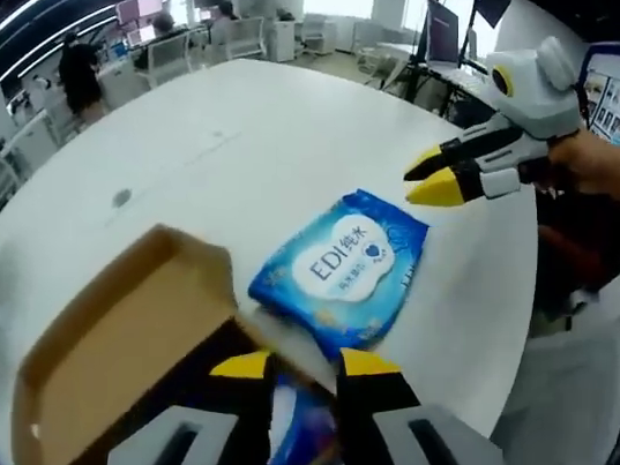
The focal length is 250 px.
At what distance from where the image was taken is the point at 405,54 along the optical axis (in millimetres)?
1534

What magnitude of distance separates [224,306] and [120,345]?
5.64 inches

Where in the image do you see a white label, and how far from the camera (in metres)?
[344, 267], 0.219 metres

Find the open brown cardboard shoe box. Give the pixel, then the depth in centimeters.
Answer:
(124,350), 16.0 centimeters

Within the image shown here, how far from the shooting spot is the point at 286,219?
296 millimetres

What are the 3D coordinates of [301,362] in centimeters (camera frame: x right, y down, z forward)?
(-0.7, 11.7, 19.7)

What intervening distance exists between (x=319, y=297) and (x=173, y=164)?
1.107 ft

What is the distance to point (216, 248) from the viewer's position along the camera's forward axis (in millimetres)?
137

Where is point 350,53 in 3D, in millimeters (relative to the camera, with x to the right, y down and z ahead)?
(792, -3478, 3760)

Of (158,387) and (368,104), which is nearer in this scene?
(158,387)

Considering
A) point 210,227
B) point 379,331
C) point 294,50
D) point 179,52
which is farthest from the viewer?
point 294,50

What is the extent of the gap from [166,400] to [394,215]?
278mm

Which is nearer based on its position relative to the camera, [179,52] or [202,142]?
[202,142]

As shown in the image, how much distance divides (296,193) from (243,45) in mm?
3031

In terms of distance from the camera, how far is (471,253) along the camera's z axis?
11.03 inches

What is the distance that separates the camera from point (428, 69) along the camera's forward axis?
537 millimetres

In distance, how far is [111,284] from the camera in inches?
7.44

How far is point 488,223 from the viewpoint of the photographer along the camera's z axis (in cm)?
31.7

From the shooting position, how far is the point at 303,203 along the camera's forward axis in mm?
313
